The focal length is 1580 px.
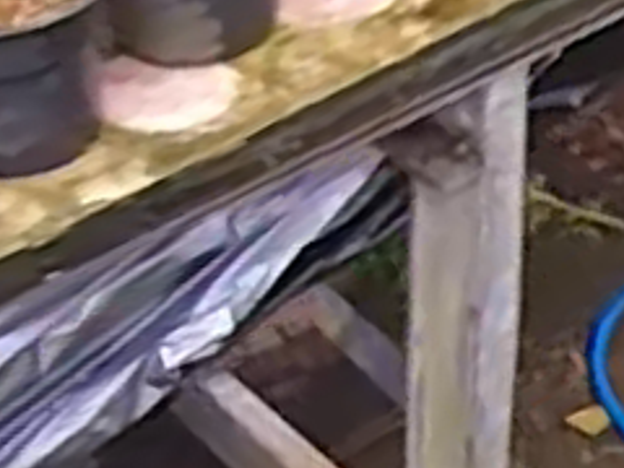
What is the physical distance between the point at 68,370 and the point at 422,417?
35.4cm

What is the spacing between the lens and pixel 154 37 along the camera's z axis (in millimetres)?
838

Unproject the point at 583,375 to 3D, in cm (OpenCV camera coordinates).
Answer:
(38.9, 20.3, 233.2)

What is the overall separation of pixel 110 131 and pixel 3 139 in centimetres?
6.4

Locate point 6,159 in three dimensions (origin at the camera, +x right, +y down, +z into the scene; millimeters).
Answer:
(-152, -37, 777)

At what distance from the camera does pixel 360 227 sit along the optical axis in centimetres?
150.2

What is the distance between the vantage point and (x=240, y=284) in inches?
57.56

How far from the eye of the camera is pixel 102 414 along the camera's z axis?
1423mm

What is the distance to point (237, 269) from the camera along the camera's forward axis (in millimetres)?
1461

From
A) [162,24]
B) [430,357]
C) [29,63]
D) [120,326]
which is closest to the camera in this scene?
[29,63]

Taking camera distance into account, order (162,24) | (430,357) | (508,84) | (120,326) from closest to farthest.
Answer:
1. (162,24)
2. (508,84)
3. (430,357)
4. (120,326)

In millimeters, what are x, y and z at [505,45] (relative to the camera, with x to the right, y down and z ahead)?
(111, -109, 926)

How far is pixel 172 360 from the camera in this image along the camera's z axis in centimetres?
144.2

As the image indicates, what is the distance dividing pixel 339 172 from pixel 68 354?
30.7cm

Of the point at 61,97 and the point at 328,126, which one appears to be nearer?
the point at 61,97

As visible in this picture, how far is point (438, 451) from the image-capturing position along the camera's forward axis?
47.49 inches

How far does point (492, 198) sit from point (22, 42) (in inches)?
14.91

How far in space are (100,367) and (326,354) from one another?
85.5cm

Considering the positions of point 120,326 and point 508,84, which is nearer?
point 508,84

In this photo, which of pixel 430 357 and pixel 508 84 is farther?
pixel 430 357

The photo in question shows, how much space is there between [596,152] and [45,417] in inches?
56.73

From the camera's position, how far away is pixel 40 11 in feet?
2.446

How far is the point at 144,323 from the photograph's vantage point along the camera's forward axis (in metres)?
1.413
